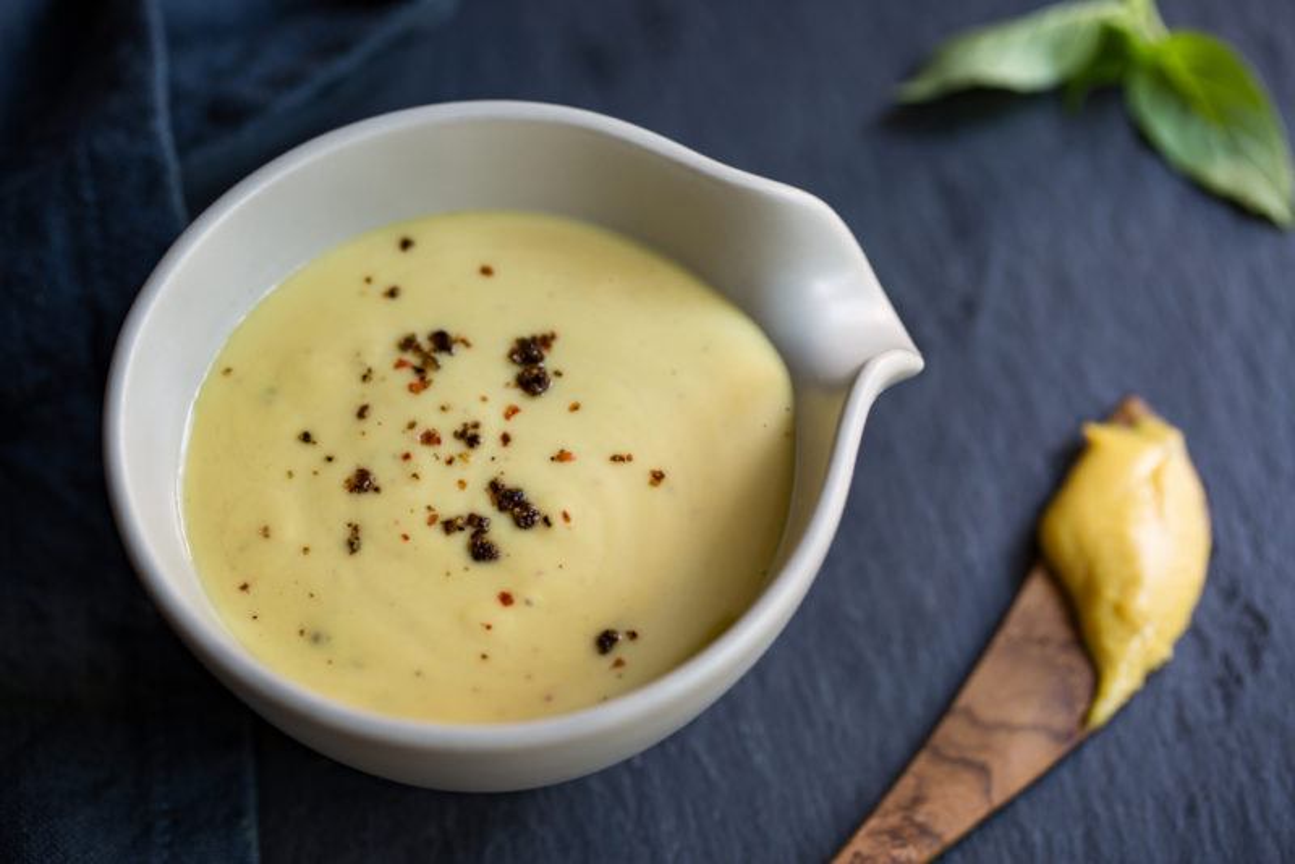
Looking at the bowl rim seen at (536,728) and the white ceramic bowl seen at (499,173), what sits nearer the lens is the bowl rim.
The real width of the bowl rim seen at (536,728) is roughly 4 inches.
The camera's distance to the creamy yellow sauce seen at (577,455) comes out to 16 inches.
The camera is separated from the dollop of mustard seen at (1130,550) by 17 inches.
